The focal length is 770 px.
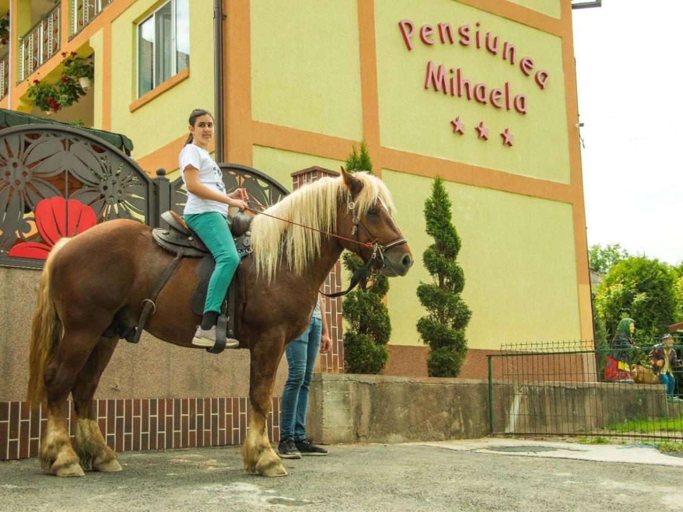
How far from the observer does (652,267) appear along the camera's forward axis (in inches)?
1232

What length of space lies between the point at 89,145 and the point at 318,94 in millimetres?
5951

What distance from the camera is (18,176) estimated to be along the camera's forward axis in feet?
22.0

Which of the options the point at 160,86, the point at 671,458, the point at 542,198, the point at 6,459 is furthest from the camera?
the point at 542,198

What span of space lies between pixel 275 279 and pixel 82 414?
1.73 metres

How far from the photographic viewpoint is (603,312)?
3425 centimetres

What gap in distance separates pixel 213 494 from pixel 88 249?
2.02 meters

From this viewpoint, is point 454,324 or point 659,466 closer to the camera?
point 659,466

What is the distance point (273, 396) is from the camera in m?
8.18

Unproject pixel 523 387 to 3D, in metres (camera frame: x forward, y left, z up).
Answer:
(10.73, -2.54, -1.83)

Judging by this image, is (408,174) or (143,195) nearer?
(143,195)

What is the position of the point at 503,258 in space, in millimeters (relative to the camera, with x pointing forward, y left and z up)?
(14730, -3093, -40)

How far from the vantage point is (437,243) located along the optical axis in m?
11.2

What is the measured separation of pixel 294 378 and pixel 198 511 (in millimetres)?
2701

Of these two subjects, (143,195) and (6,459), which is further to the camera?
(143,195)

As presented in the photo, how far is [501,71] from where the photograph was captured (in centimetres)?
1564

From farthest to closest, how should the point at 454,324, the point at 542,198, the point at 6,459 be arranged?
the point at 542,198, the point at 454,324, the point at 6,459

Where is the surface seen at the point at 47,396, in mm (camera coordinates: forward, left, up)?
(5305, 2042, -974)

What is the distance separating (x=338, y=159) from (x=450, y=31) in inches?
159

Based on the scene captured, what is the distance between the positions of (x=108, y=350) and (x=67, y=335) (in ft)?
1.67

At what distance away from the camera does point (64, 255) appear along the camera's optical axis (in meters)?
5.43

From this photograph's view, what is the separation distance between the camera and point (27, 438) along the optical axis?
20.7 feet

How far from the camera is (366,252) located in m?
5.56
